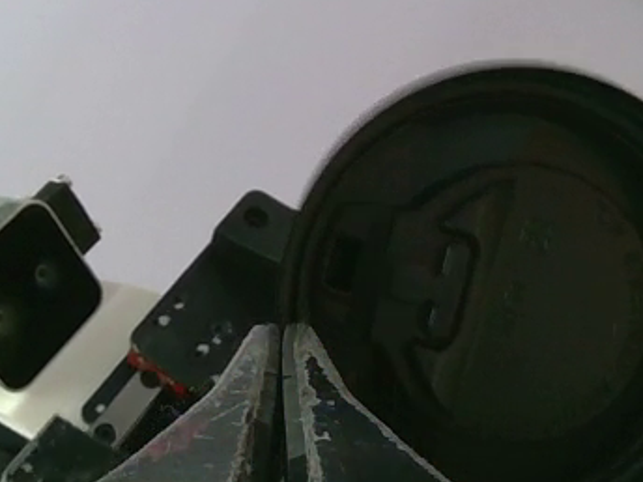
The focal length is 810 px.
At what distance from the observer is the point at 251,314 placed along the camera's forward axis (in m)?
0.24

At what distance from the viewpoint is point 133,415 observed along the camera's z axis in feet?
0.72

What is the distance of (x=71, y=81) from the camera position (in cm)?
73.0

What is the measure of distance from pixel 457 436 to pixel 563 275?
0.128ft

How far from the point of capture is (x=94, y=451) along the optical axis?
0.20 metres

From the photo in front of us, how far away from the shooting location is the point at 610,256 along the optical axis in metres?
0.17

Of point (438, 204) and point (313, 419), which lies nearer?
point (313, 419)

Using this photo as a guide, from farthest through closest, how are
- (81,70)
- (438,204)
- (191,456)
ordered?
(81,70), (438,204), (191,456)

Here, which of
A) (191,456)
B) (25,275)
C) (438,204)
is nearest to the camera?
(191,456)

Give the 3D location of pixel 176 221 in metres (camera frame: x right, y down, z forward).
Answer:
(-0.131, -0.018, 0.729)

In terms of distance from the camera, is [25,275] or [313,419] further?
[25,275]

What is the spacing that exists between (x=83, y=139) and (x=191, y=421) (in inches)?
26.27

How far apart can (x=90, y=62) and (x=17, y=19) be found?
0.08 metres

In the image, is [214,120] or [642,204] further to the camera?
[214,120]

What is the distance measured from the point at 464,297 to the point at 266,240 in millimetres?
87

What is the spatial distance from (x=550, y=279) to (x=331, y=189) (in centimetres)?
5.0

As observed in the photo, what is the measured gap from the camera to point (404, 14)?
0.80 m

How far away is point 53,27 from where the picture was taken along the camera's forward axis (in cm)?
73.4

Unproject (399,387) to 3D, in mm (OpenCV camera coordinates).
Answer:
(15, 29, 161)

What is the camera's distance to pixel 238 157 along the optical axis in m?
0.75

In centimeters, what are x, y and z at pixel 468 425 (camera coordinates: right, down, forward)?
(2.9, 3.7, 16.4)

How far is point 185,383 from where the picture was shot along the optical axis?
0.22m

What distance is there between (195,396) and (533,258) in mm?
111
